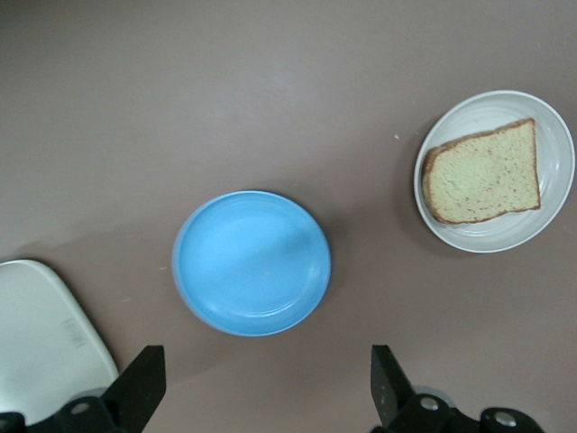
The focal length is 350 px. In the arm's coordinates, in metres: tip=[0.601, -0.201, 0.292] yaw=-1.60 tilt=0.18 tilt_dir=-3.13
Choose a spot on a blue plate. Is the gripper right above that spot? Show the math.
Blue plate: at (251, 256)
Where the gripper would land: (281, 209)
Gap right in the image ≈ -0.042 m
Gap up in the image ≈ -0.065 m
Image right, in the arm's axes = (cos(yaw), sin(yaw)) = (cos(-1.60), sin(-1.60)) = (-0.029, -1.000)
Image up, in the arm's axes = (-sin(yaw), cos(yaw)) = (1.000, -0.029)
Move = gap right · image right + gap up · image up = -0.042 · (-0.029, -1.000) + (-0.065) · (1.000, -0.029) = (-0.064, 0.044) m
Goal = tip + move = (0.601, -0.201) + (-0.064, 0.044) = (0.537, -0.157) m
Length of the move = √((-0.064)² + 0.044²) = 0.078 m
Lined up (within 0.02 m)? 0.078 ≥ 0.02, so no
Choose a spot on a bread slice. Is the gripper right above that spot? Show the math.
Bread slice: at (480, 176)
Where the gripper would land: (281, 209)
Gap right in the image ≈ 0.250 m
Gap up in the image ≈ 0.037 m
Image right, in the arm's axes = (cos(yaw), sin(yaw)) = (cos(-1.60), sin(-1.60)) = (-0.029, -1.000)
Image up, in the arm's axes = (-sin(yaw), cos(yaw)) = (1.000, -0.029)
Move = gap right · image right + gap up · image up = 0.250 · (-0.029, -1.000) + 0.037 · (1.000, -0.029) = (0.030, -0.251) m
Goal = tip + move = (0.601, -0.201) + (0.030, -0.251) = (0.631, -0.452) m
Length of the move = √(0.030² + (-0.251)²) = 0.253 m
Lined up (within 0.02 m)? 0.253 ≥ 0.02, so no
